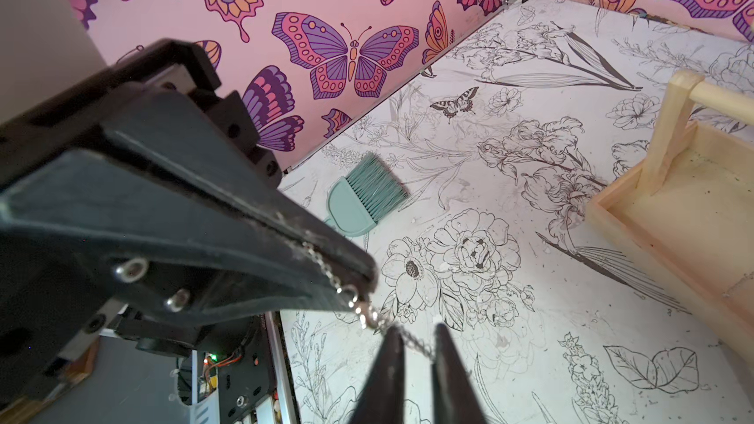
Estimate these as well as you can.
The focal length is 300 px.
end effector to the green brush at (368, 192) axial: 35 centimetres.
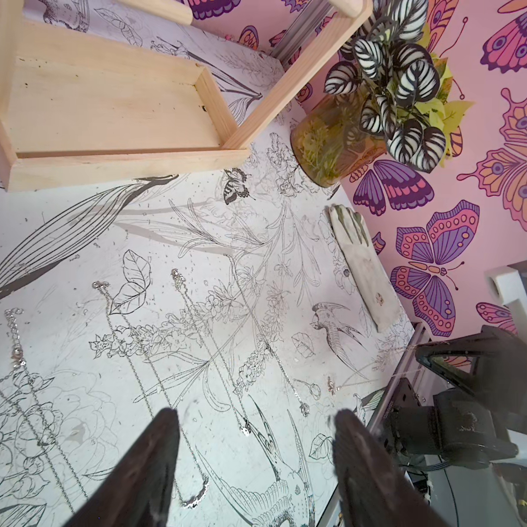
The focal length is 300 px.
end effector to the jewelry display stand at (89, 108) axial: 31 centimetres.
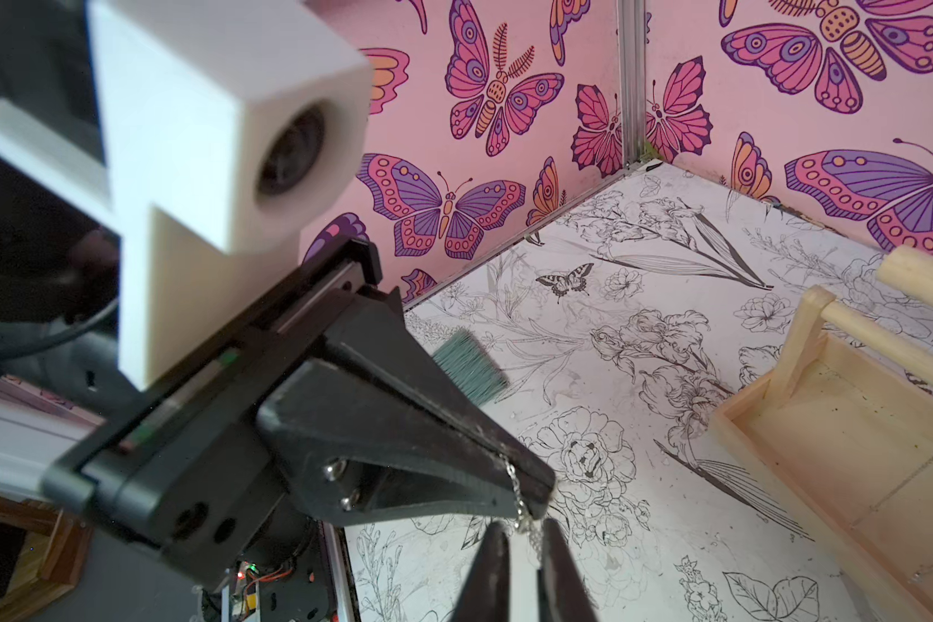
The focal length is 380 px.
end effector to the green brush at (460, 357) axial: 39 centimetres.
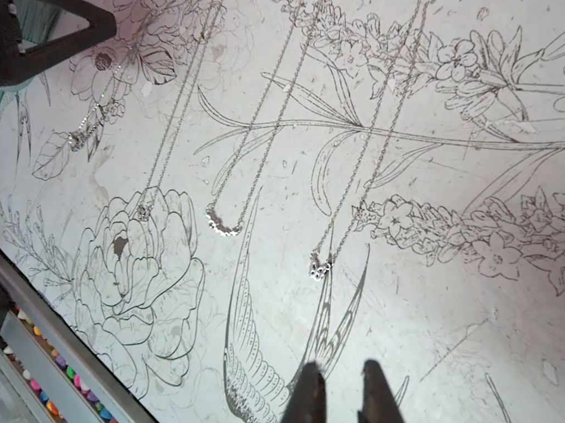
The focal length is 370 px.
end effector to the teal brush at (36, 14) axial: 32 centimetres.
